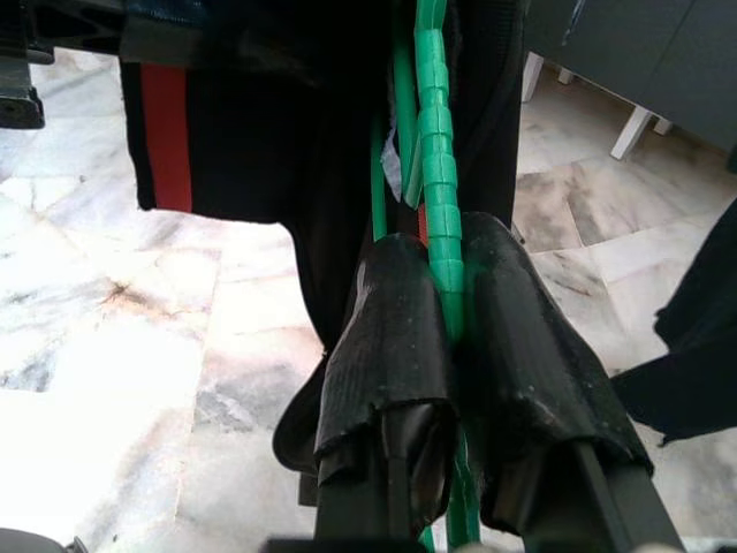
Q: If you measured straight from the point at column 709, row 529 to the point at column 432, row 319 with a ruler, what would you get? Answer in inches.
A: The real-world distance between the point at column 709, row 529 and the point at column 432, row 319 is approximately 40.6 in.
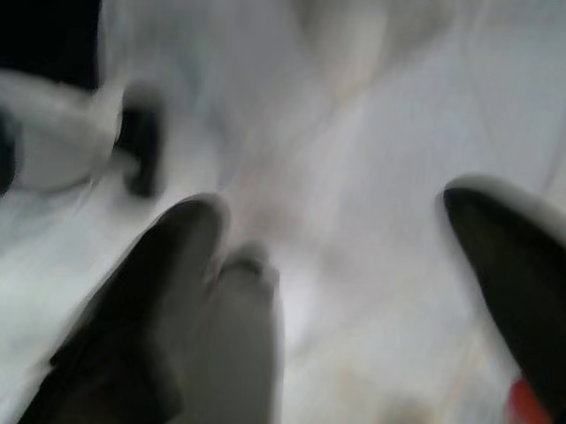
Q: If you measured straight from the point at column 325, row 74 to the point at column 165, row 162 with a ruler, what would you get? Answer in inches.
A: The real-world distance between the point at column 325, row 74 and the point at column 165, row 162 is approximately 11.6 in.
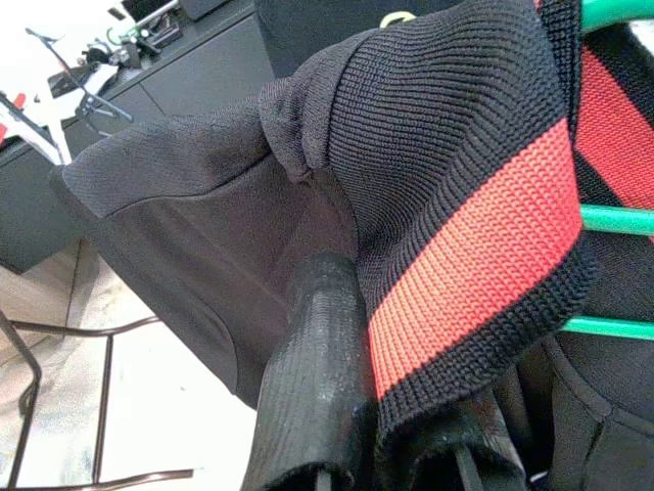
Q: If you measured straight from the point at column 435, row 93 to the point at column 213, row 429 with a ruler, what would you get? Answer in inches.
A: The real-world distance between the point at column 435, row 93 and the point at column 213, row 429 is approximately 39.3 in.
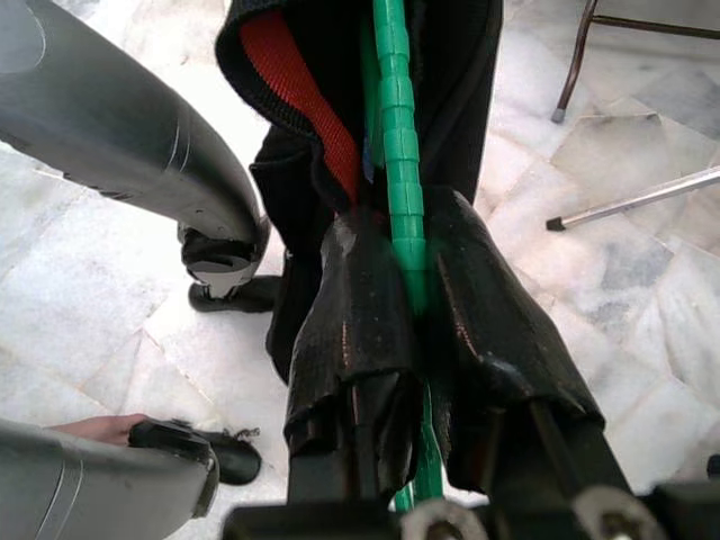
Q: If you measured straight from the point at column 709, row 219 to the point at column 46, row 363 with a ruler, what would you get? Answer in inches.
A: The real-world distance between the point at column 709, row 219 and the point at column 46, row 363 is approximately 52.4 in.
